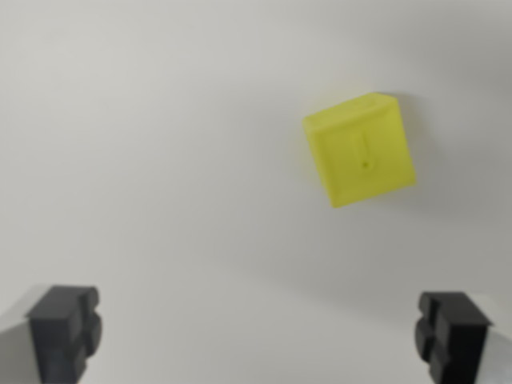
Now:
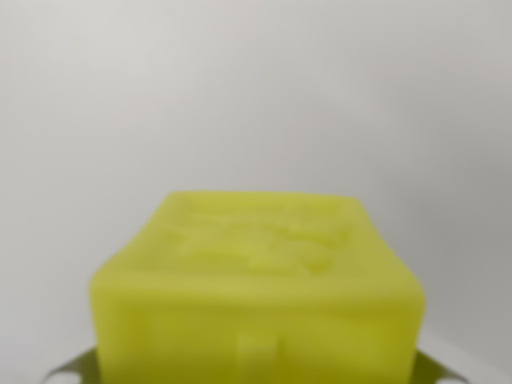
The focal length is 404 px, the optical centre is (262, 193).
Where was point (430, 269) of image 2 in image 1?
out of view
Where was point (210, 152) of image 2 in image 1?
[295, 167]
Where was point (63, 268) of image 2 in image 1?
[183, 348]
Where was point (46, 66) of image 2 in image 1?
[87, 143]
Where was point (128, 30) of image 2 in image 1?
[158, 67]
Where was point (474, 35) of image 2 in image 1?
out of view
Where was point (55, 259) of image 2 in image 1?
[171, 341]
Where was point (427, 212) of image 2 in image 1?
out of view
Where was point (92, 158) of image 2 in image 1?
[170, 222]
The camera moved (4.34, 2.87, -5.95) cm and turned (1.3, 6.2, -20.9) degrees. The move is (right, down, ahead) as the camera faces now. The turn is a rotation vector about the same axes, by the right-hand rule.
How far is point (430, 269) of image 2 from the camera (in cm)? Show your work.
Match in image 1: out of view, so can't triangulate
Depth by eye ≈ 40.0 cm
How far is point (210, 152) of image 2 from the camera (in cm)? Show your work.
Match in image 1: (295, 167)
Lens distortion: small
Corrected for the turn = (295, 167) rotated by (-1.3, -6.2, 20.9) degrees = (258, 182)
Parallax in x = 258 - 210 = 48 px
Pixels from centre = 258 - 262 = -4 px
Depth = (focal length * move right - pixels from centre * move ahead) / parallax = (404 * 4.34 - (-4) * (-5.95)) / 48 = (1753.36 - 23.8) / 48 = 1729.56 / 48 = 36.0 cm
